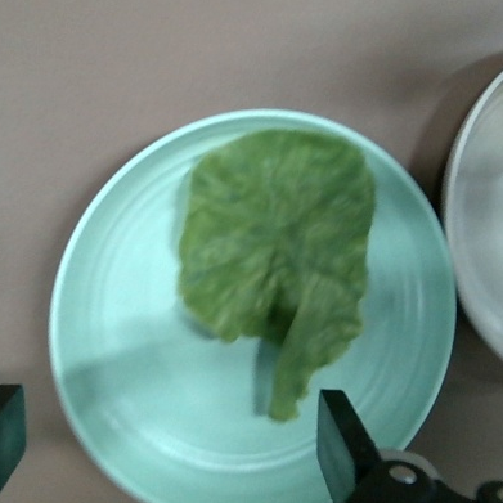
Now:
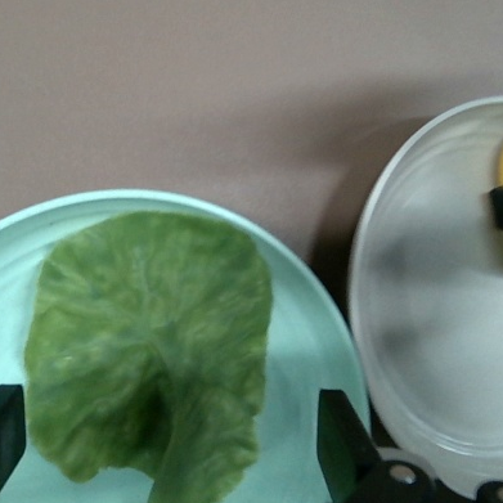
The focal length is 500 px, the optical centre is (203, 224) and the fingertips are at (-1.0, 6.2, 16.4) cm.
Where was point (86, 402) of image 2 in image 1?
[227, 283]
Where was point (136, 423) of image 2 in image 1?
[266, 301]
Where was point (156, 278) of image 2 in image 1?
[280, 186]
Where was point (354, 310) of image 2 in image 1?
[448, 219]
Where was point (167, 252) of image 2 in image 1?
[290, 164]
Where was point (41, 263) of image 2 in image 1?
[189, 172]
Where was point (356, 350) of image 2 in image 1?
[448, 250]
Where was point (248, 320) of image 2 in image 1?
[356, 222]
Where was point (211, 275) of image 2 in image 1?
[325, 184]
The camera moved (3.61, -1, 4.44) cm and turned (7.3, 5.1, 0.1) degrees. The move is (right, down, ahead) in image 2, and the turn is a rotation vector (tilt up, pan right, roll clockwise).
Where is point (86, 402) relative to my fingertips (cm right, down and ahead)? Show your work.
Same point in image 1: (227, 283)
Lens distortion: small
Without the rotation = (227, 283) rotated by (-7.3, -5.1, -0.1) degrees = (183, 349)
Parallax in x = 183 - 86 = 97 px
Pixels from centre = 183 - 203 = -20 px
Depth = (focal length · move right - pixels from centre · move ahead) / parallax = (500 · 3.61 - (-20) · 4.44) / 97 = (1805 - (-88.8)) / 97 = 1893.8 / 97 = 19.5 cm
Right of the camera = (x - centre x) · depth / focal length = (86 - 203) · 19.5 / 500 = -4.6 cm
Down from the camera = (y - centre y) · depth / focal length = (402 - 224) · 19.5 / 500 = 6.9 cm
Offset = (right, down, depth) - fingertips = (-4.6, 6.9, 19.5) - (-1.0, 6.2, 16.4) = (-3.6, 0.7, 3.1) cm
If I closed now, would that point be between the fingertips? no
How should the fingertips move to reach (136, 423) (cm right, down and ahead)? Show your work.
Same point in image 1: (266, 301)
Lens distortion: small
Without the rotation = (266, 301) rotated by (-7.3, -5.1, -0.1) degrees = (222, 367)
Parallax in x = 222 - 136 = 86 px
Pixels from centre = 222 - 203 = 19 px
Depth = (focal length · move right - pixels from centre · move ahead) / parallax = (500 · 3.61 - 19 · 4.44) / 86 = (1805 - 84.36) / 86 = 1720.64 / 86 = 20.0 cm
Right of the camera = (x - centre x) · depth / focal length = (136 - 203) · 20.0 / 500 = -2.7 cm
Down from the camera = (y - centre y) · depth / focal length = (423 - 224) · 20.0 / 500 = 8.0 cm
Offset = (right, down, depth) - fingertips = (-2.7, 8.0, 20.0) - (-1.0, 6.2, 16.4) = (-1.7, 1.8, 3.6) cm
If I closed now, would that point be between the fingertips? no
